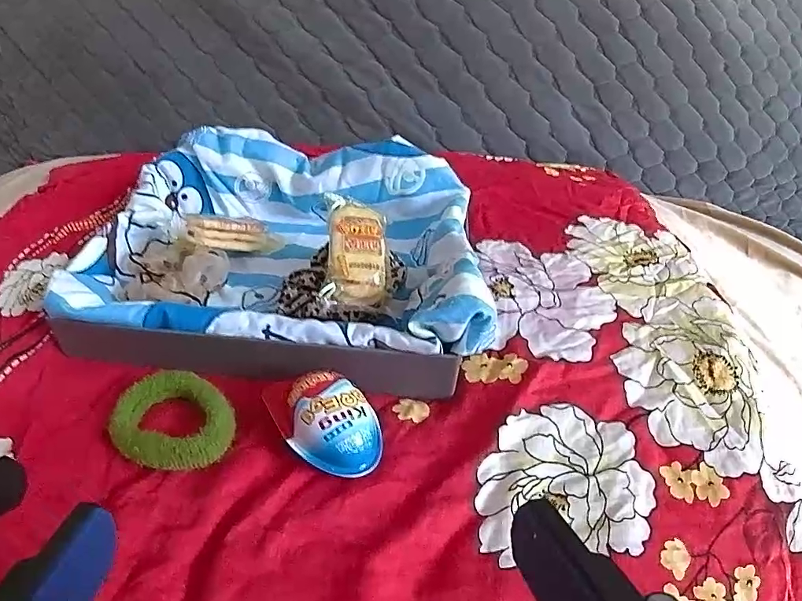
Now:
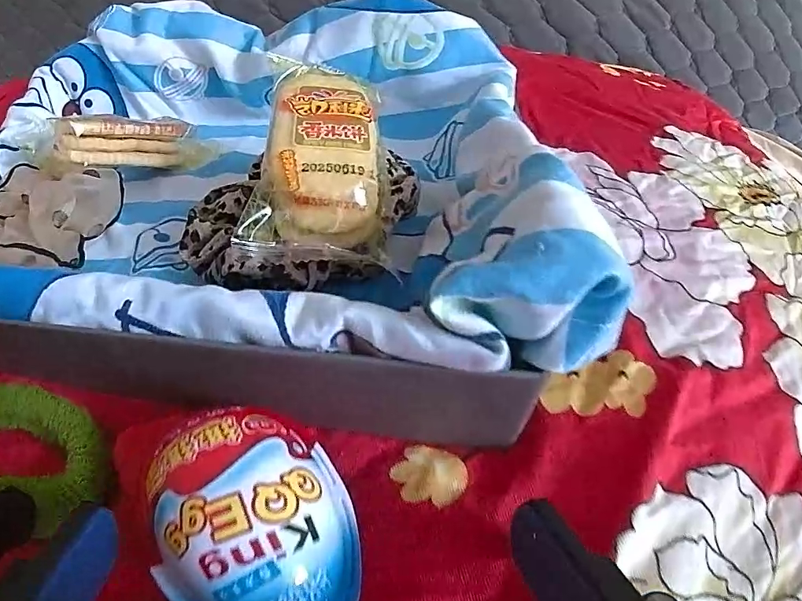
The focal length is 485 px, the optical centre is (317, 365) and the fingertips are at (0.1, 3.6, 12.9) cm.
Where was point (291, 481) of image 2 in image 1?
[354, 393]
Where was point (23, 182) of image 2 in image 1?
[158, 252]
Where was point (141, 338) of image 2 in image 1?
[276, 343]
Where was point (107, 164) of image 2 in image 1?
[220, 248]
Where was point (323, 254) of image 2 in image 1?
[358, 308]
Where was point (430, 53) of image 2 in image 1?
[416, 183]
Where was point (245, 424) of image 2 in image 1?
[333, 374]
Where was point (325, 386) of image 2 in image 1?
[365, 365]
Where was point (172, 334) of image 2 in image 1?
[293, 341]
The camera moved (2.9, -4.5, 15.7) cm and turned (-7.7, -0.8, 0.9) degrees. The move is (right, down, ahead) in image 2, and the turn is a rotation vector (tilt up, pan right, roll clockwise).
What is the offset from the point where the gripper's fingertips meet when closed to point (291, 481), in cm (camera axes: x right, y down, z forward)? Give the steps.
Match in image 1: (354, 393)
Lens distortion: small
Without the rotation = (354, 393) rotated by (7.7, 0.8, -0.9) degrees = (361, 327)
Disparity in y = 327 - 481 = -154 px
Pixels from centre = 327 - 365 = -38 px
Depth = (focal length · move down - pixels from centre · move ahead) / disparity = (485 · (-4.5) - (-38) · 15.7) / (-154) = (-2182.5 - (-596.6)) / (-154) = -1585.9 / (-154) = 10.3 cm
Right of the camera = (x - centre x) · depth / focal length = (291 - 317) · 10.3 / 485 = -0.6 cm
Down from the camera = (y - centre y) · depth / focal length = (481 - 365) · 10.3 / 485 = 2.5 cm
From the fingertips = (right, down, depth) - fingertips = (-0.6, 2.5, 10.3) - (0.1, 3.6, 12.9) = (-0.7, -1.1, -2.6) cm
Between the fingers? maybe
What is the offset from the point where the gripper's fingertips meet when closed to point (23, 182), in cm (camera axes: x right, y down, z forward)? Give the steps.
Match in image 1: (158, 252)
Lens distortion: too large to triangulate
Estimated depth ≈ 19.6 cm
Right of the camera ≈ -14.7 cm
Down from the camera ≈ -9.1 cm
From the fingertips = (right, down, depth) - fingertips = (-14.7, -9.1, 19.6) - (0.1, 3.6, 12.9) = (-14.8, -12.7, 6.7) cm
Between the fingers? no
